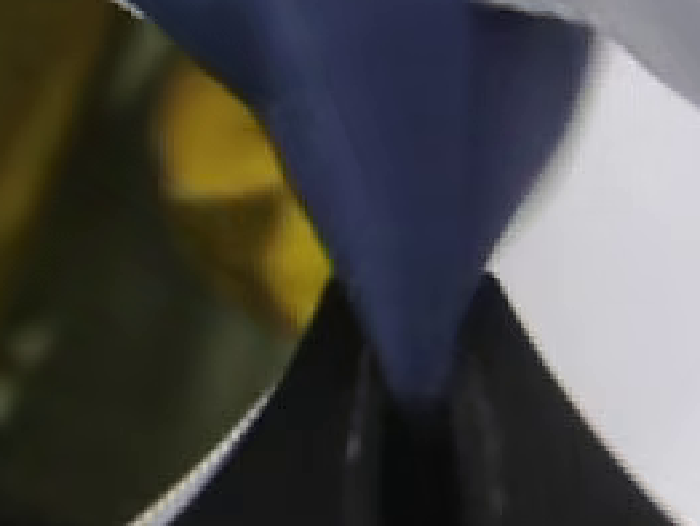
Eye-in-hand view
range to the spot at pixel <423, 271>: 10 centimetres
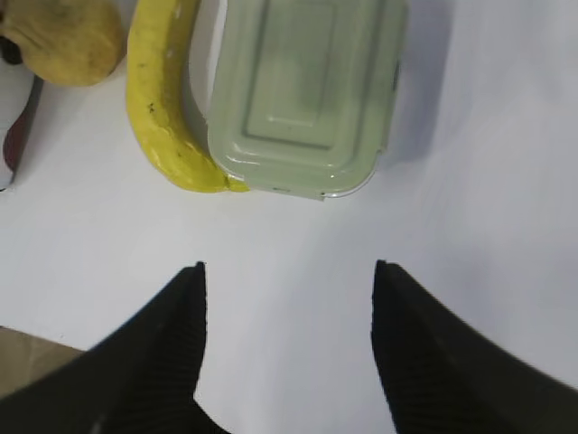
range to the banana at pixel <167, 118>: 29 centimetres
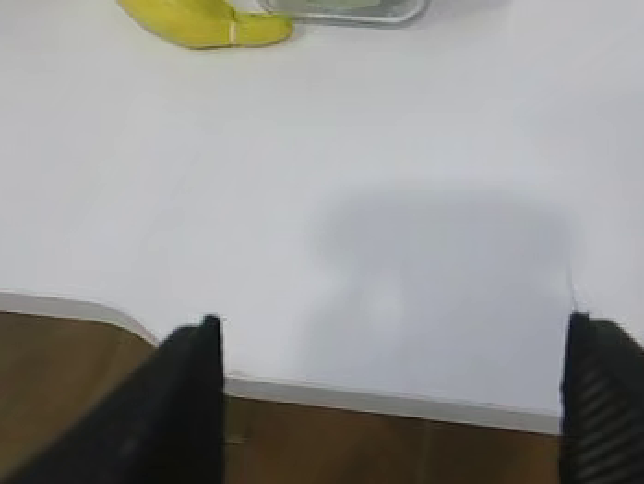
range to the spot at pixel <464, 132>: 40 centimetres
